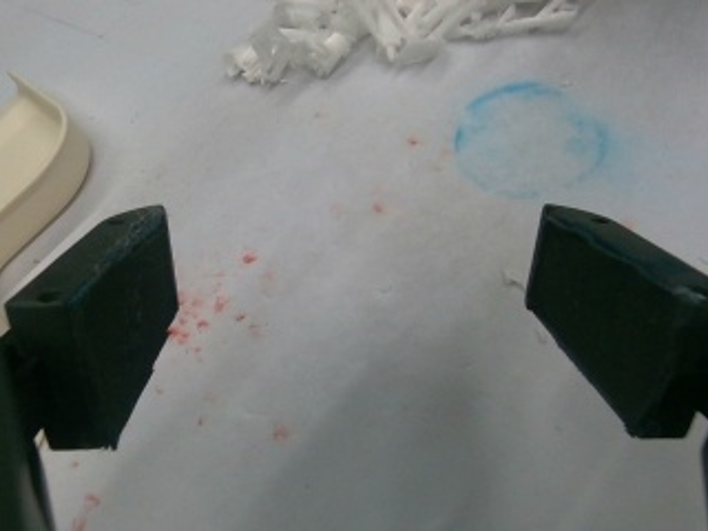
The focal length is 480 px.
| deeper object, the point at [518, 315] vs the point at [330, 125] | point at [330, 125] |
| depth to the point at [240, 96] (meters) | 0.20 |
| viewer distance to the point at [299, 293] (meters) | 0.15 |
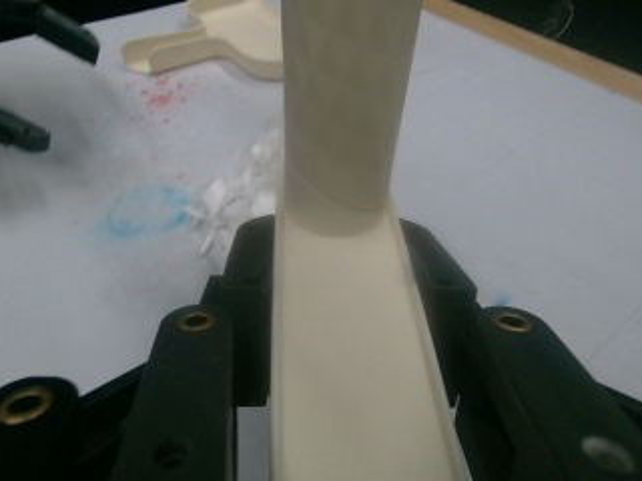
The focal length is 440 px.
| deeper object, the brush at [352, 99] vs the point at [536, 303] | point at [536, 303] |
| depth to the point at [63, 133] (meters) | 0.31 |
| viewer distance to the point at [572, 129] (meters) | 0.35 |
